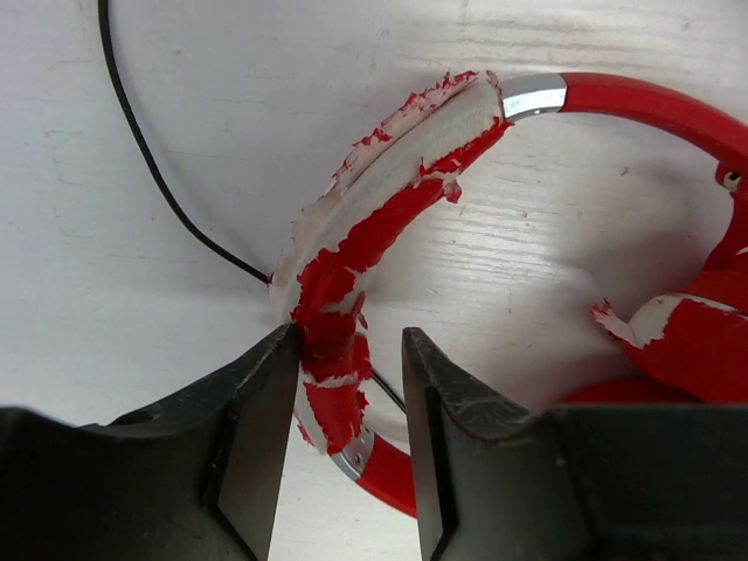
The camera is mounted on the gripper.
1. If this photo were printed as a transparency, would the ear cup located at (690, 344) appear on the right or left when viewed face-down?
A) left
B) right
A
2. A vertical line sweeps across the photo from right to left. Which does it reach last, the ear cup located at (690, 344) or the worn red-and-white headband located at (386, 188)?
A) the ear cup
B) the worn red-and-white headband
B
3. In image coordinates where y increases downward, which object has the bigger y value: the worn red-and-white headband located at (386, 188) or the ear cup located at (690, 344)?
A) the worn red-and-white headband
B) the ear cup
B
